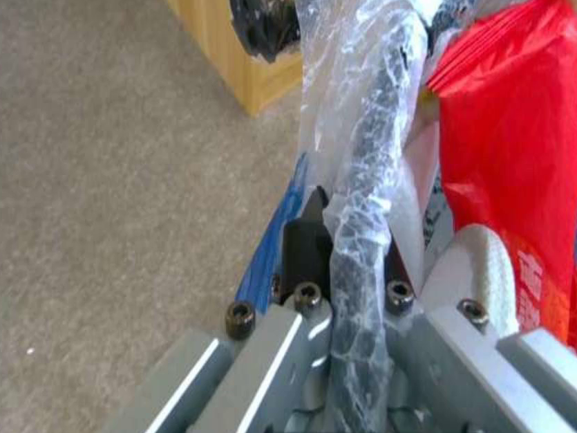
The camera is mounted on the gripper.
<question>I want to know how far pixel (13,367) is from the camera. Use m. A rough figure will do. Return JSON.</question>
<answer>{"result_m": 0.36}</answer>
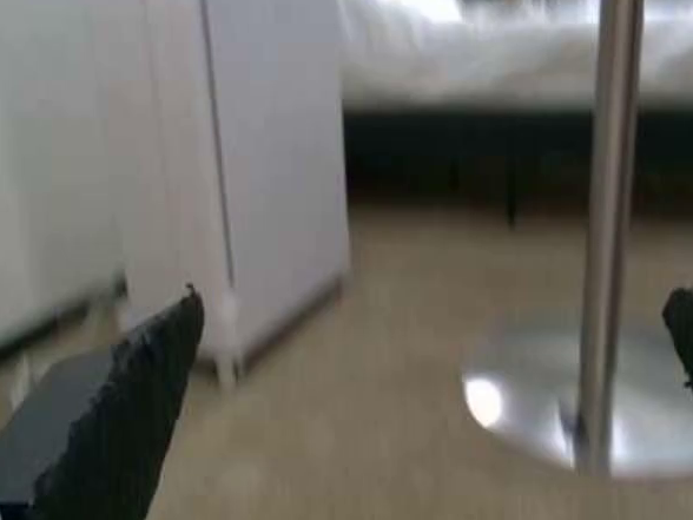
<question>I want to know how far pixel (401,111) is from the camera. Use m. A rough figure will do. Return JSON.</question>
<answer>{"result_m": 1.96}</answer>
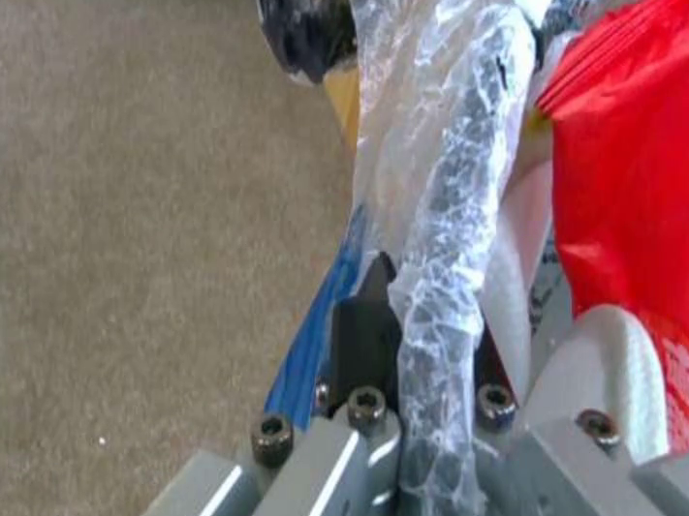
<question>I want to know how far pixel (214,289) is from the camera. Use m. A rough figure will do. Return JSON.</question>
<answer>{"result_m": 0.51}</answer>
